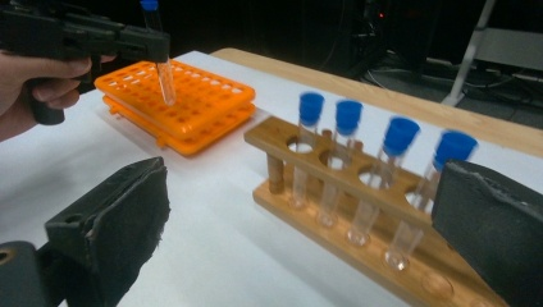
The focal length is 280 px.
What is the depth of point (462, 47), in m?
1.83
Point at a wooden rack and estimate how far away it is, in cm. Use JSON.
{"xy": [438, 282], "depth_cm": 19.2}
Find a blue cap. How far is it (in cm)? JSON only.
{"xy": [402, 131], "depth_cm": 14.8}
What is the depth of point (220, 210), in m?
0.28
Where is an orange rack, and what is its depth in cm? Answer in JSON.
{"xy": [214, 105], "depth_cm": 34.8}
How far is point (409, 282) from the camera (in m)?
0.19
